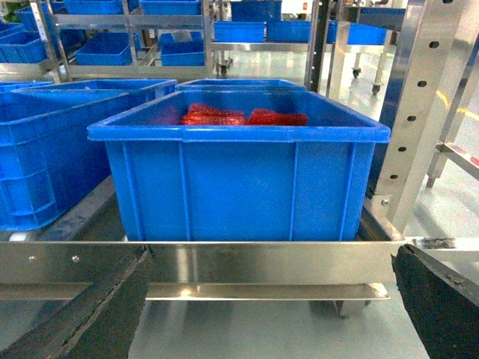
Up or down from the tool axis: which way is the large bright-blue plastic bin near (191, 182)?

down

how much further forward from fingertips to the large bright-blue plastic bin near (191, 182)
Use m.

0.238 m

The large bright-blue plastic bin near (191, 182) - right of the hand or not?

no

